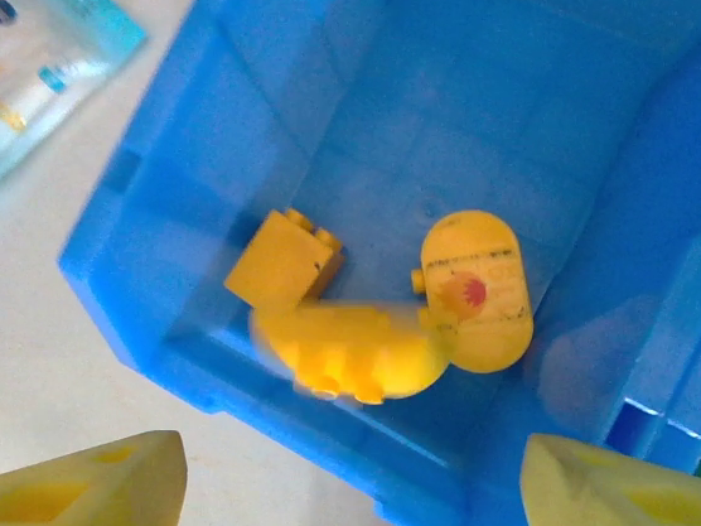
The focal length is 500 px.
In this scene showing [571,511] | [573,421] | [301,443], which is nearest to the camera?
[571,511]

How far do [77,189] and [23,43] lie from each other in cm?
8.2

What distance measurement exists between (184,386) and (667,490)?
15.6cm

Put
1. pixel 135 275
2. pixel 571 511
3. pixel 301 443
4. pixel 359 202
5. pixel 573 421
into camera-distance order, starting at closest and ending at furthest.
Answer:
pixel 571 511
pixel 573 421
pixel 135 275
pixel 301 443
pixel 359 202

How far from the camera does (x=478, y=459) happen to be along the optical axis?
0.609ft

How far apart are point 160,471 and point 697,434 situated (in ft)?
0.369

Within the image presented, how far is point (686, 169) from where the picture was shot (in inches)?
5.51

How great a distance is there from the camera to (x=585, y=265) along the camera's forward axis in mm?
183

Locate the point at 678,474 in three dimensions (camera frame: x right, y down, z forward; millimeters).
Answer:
(49, 32, 73)

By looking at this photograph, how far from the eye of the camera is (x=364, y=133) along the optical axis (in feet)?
0.766

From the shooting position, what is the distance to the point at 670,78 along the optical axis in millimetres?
203

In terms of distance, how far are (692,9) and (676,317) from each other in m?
0.144

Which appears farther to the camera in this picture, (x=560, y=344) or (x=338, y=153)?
(x=338, y=153)

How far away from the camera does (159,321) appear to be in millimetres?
175

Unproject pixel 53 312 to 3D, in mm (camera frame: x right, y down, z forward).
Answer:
(-153, 25, 252)

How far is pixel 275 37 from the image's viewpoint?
6.70 inches

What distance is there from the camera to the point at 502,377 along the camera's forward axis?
0.678ft

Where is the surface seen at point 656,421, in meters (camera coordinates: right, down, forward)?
(0.069, 0.036, 0.109)

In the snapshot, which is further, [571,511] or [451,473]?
[451,473]

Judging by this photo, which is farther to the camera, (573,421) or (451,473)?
(451,473)

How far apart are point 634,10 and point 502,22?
0.174 feet

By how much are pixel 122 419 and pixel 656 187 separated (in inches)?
9.75

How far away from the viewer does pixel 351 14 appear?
0.683ft
